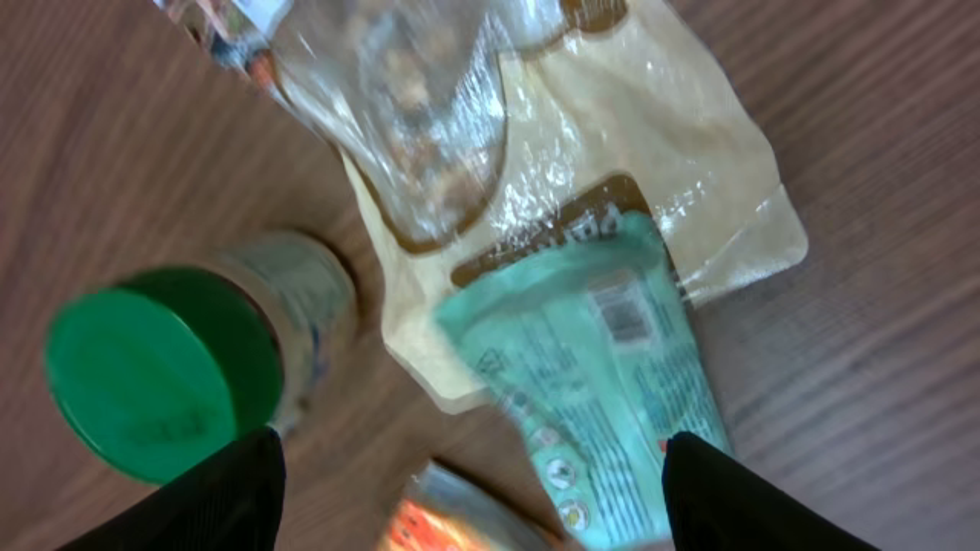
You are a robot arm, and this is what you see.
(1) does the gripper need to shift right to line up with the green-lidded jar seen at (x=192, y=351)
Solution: no
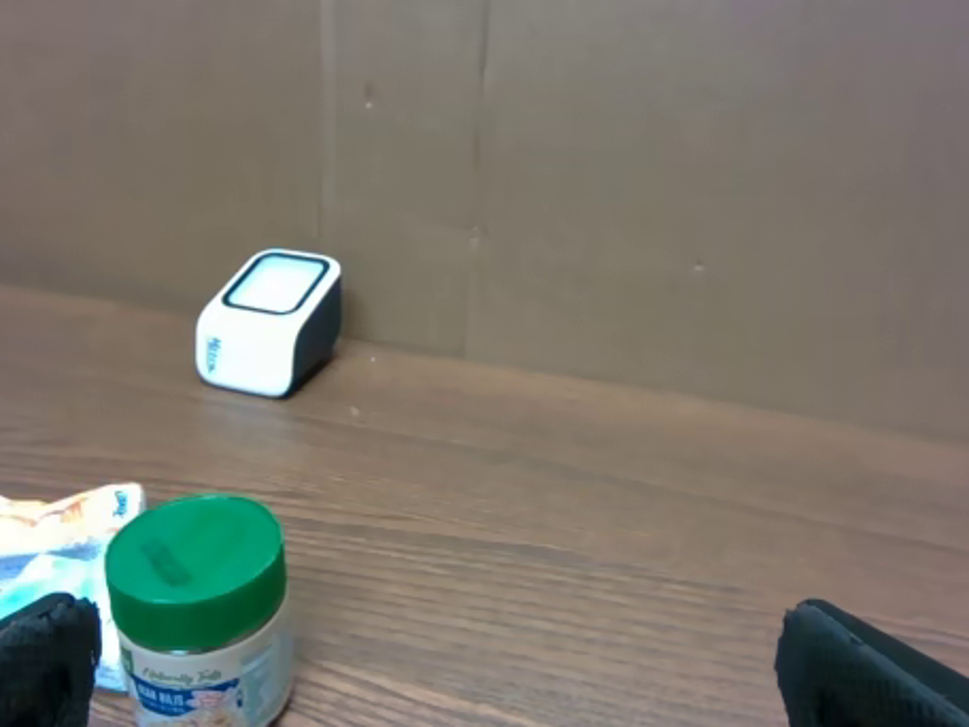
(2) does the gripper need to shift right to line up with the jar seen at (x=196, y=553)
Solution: no
